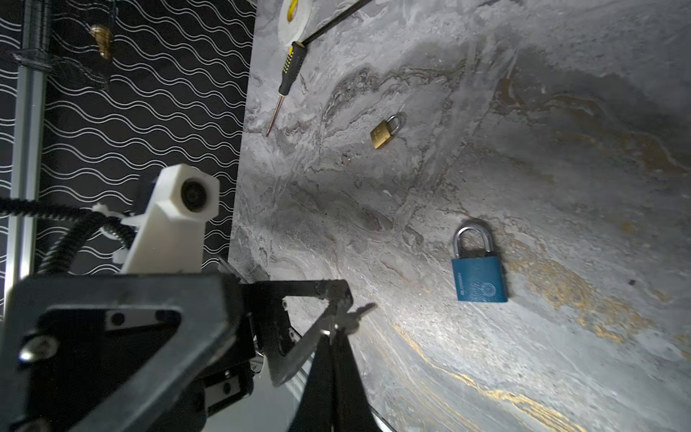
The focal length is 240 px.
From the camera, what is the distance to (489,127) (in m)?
0.215

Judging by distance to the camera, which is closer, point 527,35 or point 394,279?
point 527,35

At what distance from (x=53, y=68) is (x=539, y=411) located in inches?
34.09

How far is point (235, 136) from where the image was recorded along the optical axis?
2.385ft

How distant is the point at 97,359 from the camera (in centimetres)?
8.2

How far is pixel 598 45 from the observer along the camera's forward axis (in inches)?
6.61

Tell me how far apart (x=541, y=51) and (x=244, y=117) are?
634 millimetres

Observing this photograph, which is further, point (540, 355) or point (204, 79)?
point (204, 79)

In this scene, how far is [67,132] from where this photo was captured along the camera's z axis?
19.85 inches

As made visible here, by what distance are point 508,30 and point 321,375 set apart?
28.2 centimetres

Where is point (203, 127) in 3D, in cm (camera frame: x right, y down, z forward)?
(-36.0, -21.3, 66.9)

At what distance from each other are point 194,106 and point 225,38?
0.207 meters

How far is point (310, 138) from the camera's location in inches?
16.70

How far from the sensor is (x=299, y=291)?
0.163 meters

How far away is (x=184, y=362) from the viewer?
66 millimetres

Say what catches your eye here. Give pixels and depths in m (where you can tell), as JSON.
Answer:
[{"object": "small silver key", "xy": [358, 312]}, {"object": "brass padlock", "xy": [385, 132], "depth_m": 0.288}]

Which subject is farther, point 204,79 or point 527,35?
point 204,79

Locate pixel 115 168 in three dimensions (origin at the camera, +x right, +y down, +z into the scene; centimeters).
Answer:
(-50.6, -9.1, 56.1)
